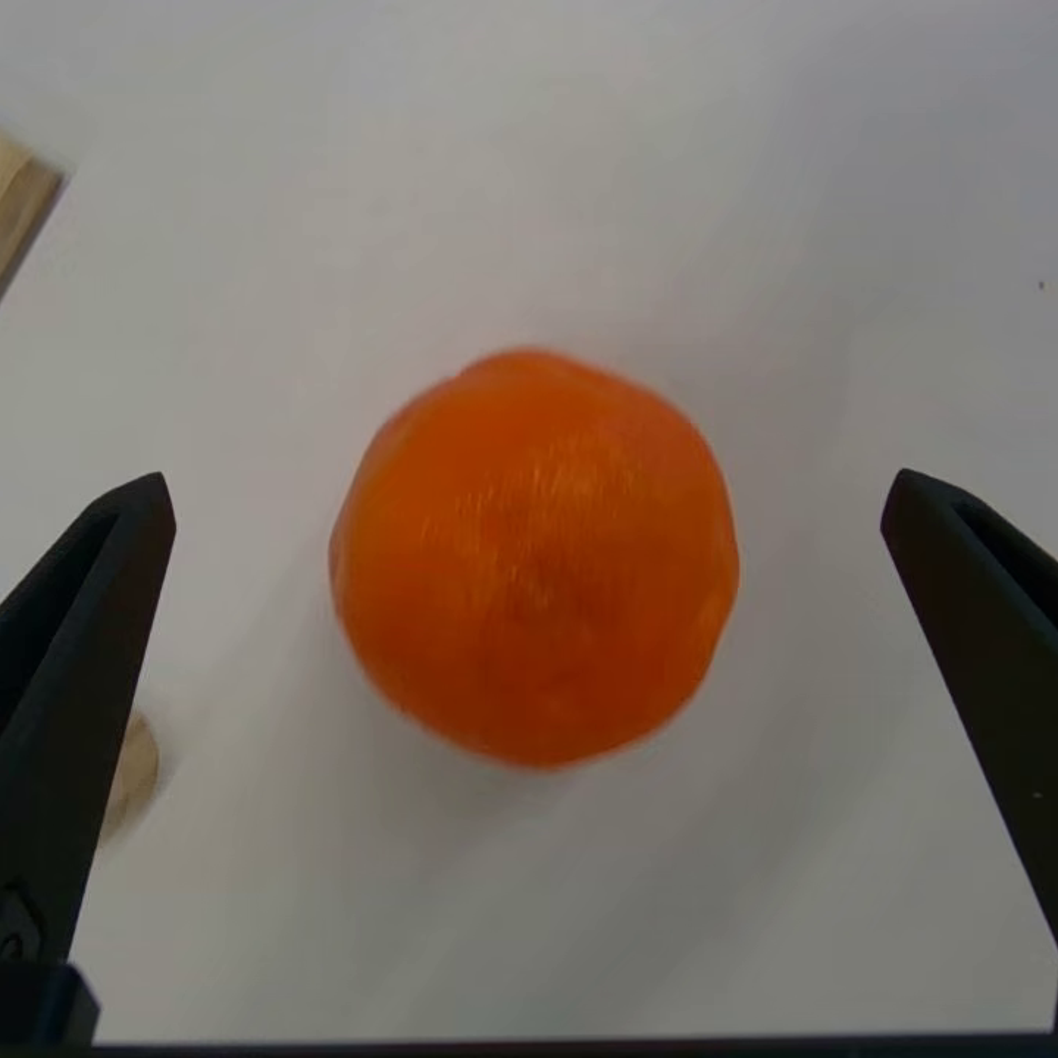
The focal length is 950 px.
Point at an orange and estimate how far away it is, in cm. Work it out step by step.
Location: (534, 559)
Edges: (460, 747), (613, 373)
Apparent span = sqrt((613 - 460)**2 + (747 - 373)**2) = 404 px
Real span ~ 6.6 cm
Distance = focal length * real span / apparent span = 950 * 6.6 / 404 = 15.5 cm
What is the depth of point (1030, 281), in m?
0.21
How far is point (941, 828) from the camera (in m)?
0.22
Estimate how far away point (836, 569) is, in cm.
21.5
